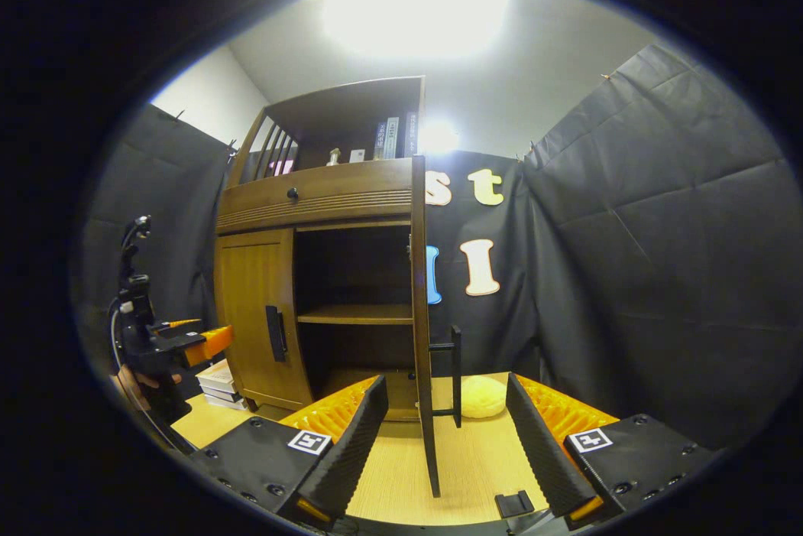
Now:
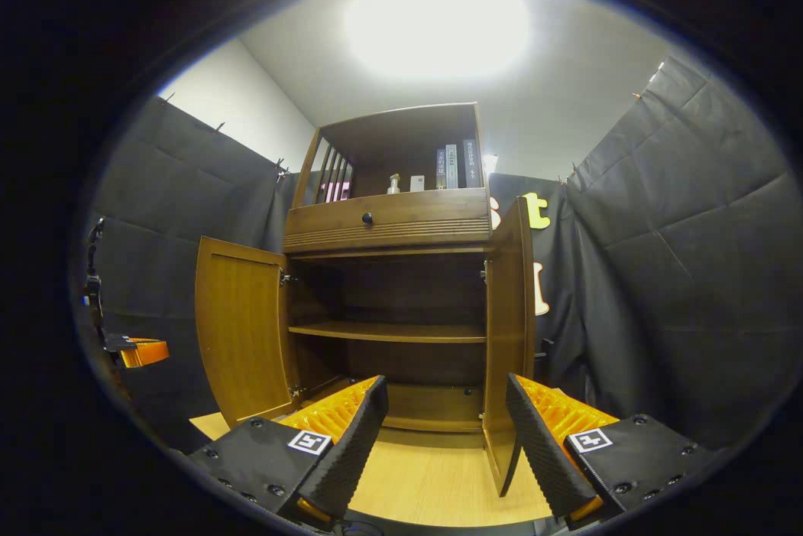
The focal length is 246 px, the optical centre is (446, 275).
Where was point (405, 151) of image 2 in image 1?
[350, 126]
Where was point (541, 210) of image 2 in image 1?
[494, 187]
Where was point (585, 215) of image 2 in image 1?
[540, 192]
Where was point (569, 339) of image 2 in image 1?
[521, 321]
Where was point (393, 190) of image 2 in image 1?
[329, 165]
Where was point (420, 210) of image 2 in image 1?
[346, 183]
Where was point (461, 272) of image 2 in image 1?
[399, 249]
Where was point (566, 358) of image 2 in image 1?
[518, 340]
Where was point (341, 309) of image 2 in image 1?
hidden
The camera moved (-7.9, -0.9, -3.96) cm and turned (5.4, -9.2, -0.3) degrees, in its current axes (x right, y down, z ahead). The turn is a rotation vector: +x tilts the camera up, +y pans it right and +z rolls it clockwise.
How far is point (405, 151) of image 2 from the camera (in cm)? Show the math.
Match in image 1: (350, 126)
Lens distortion: too large to triangulate
Depth by eye ≈ 87.8 cm
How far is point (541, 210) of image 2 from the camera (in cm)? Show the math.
Match in image 1: (494, 187)
Lens distortion: too large to triangulate
Depth by eye ≈ 138.3 cm
